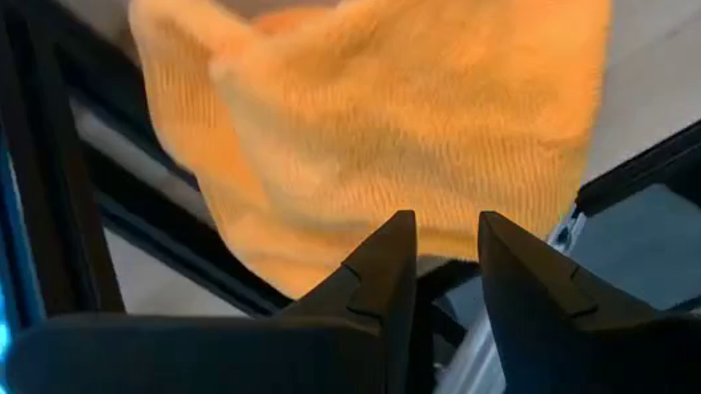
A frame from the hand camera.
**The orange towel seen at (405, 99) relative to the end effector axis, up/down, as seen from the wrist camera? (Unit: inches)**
1.1 inches up.

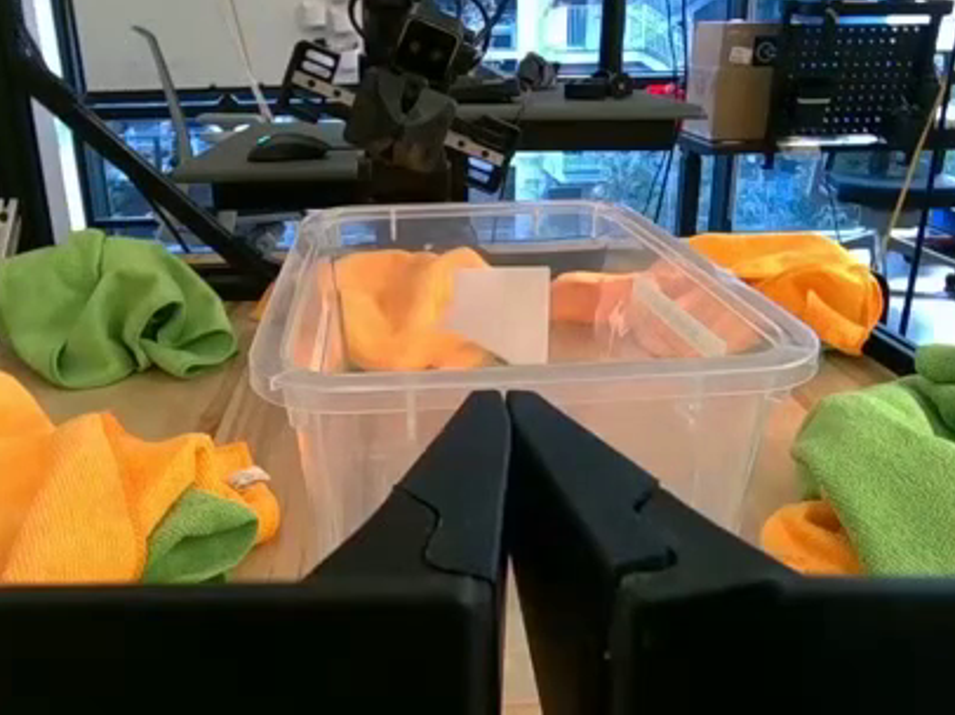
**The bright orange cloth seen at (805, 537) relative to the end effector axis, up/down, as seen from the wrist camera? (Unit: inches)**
6.6 inches down.

